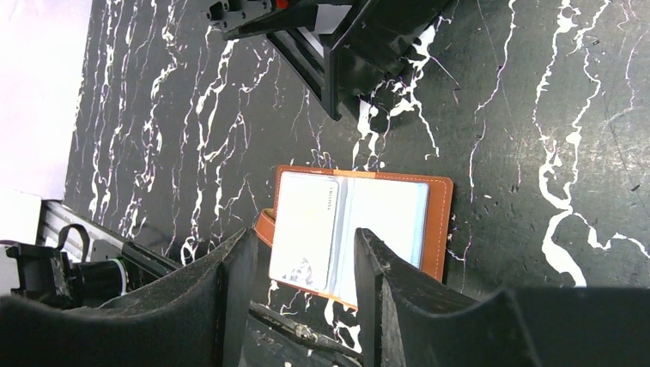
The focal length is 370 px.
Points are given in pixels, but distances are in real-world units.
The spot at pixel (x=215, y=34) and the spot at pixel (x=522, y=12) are three hundred fourteen millimetres apart.
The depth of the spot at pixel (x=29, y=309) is thirty-seven millimetres.
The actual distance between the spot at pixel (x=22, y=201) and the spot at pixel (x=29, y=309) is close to seven hundred eighty-eight millimetres.
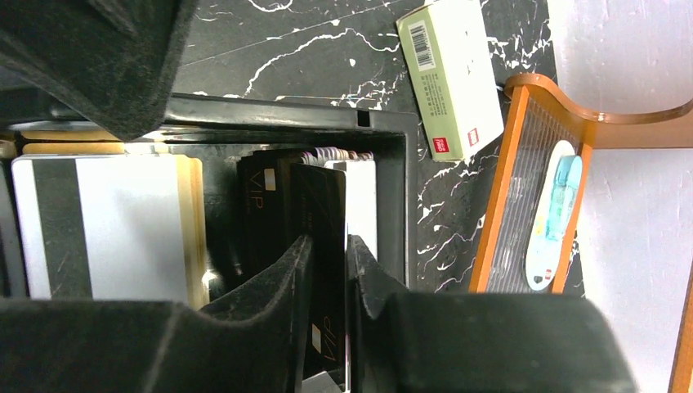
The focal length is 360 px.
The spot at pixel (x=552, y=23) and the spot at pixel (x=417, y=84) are two hundred forty-six millimetres apart.
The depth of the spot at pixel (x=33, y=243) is one hundred twenty-two millimetres.
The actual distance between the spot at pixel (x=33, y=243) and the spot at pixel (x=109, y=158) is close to thirty-eight millimetres.
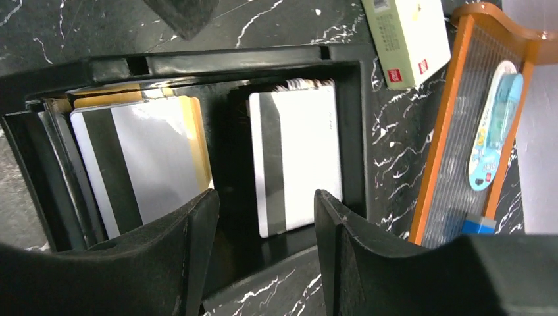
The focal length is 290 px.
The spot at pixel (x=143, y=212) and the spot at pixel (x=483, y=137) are three hundred ninety-seven millimetres apart.
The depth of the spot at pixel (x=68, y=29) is one hundred fifty-four millimetres.
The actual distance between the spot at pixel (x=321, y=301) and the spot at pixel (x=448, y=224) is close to two hundred four millimetres.
